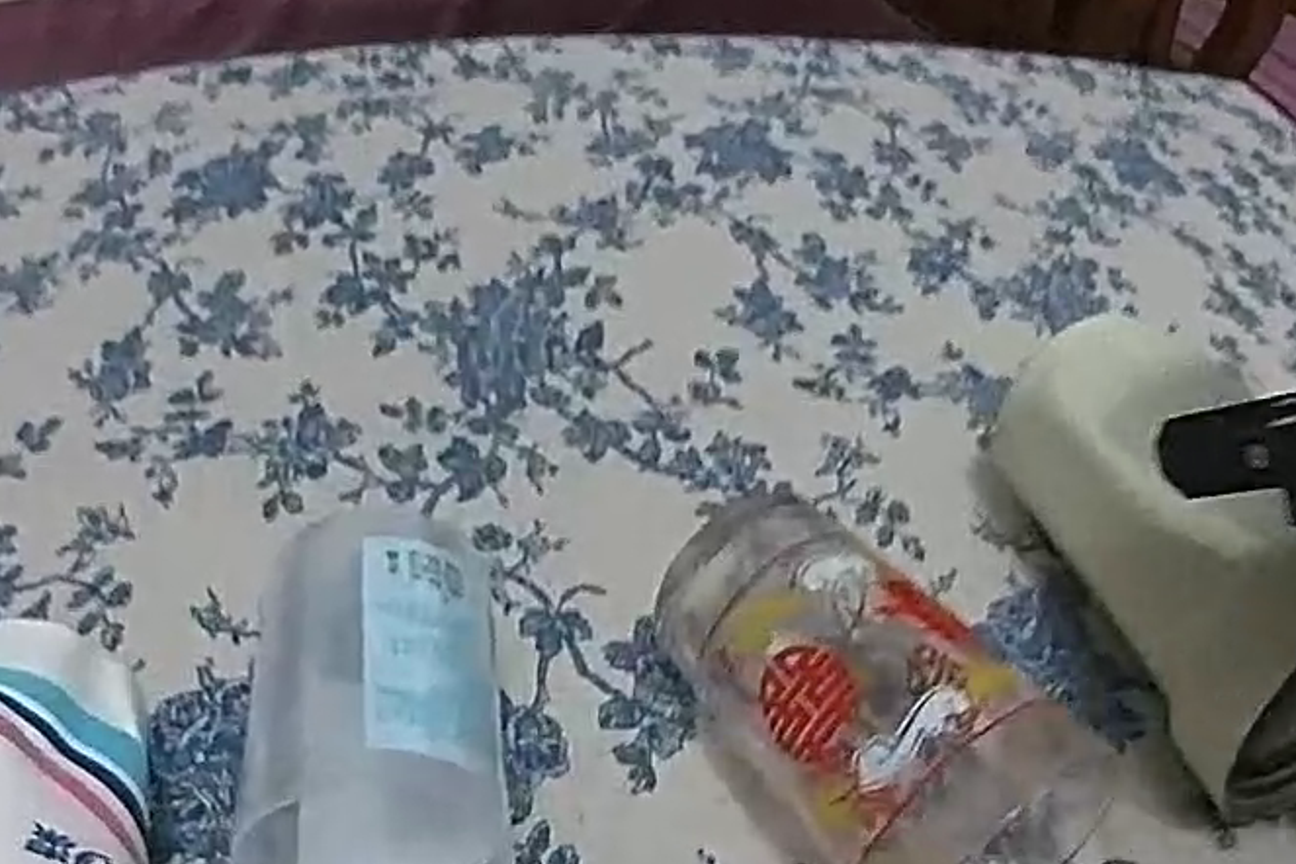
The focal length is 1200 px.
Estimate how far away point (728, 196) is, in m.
0.49
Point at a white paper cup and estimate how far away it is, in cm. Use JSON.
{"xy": [8, 821], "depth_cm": 20.7}
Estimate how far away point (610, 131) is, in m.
0.53
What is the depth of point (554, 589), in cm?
33.3
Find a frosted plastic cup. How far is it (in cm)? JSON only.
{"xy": [421, 831], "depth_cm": 25.8}
